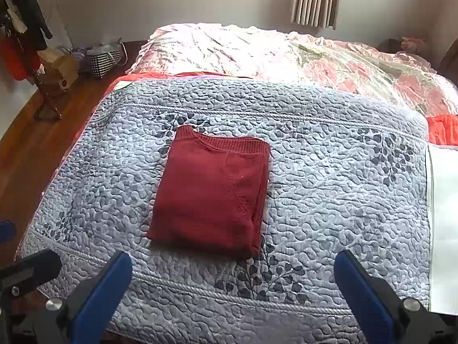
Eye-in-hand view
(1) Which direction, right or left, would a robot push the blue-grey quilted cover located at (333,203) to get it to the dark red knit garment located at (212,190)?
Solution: Left.
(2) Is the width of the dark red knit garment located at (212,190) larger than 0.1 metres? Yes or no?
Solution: Yes.
